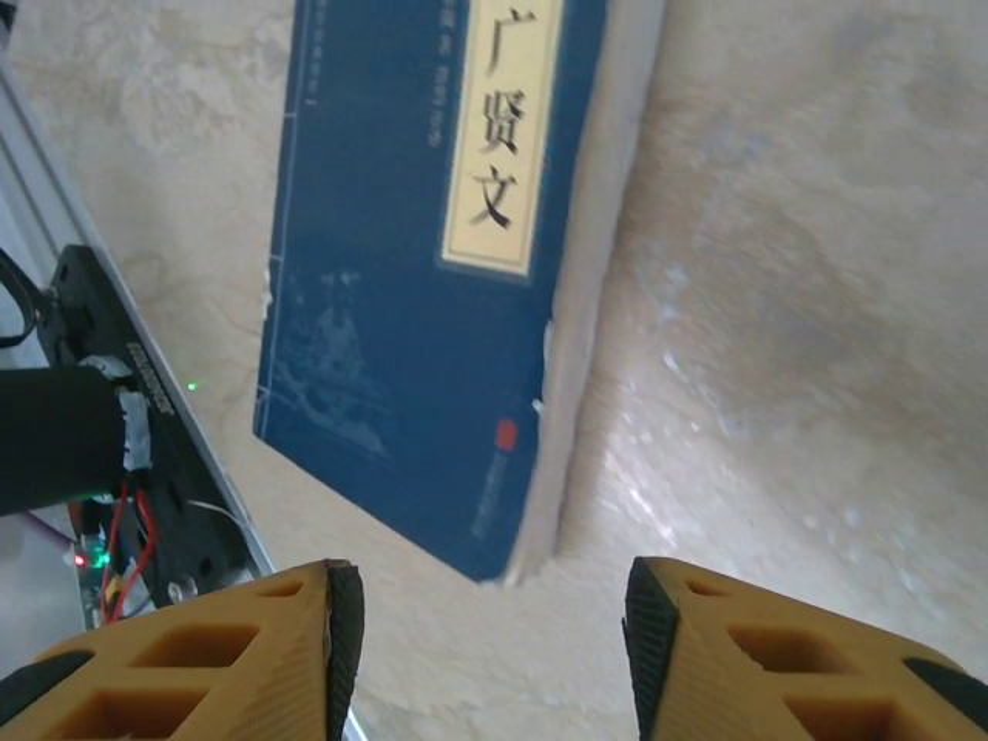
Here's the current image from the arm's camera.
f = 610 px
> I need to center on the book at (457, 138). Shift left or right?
left
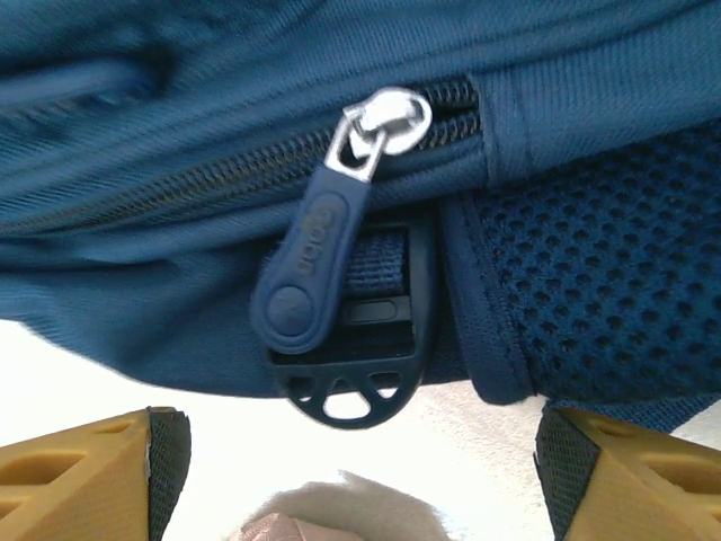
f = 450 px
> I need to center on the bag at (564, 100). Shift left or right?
right
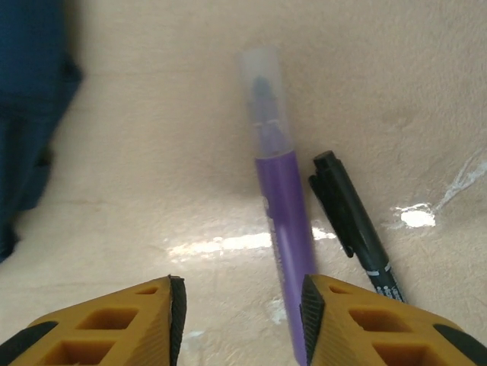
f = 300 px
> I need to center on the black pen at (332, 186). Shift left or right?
right
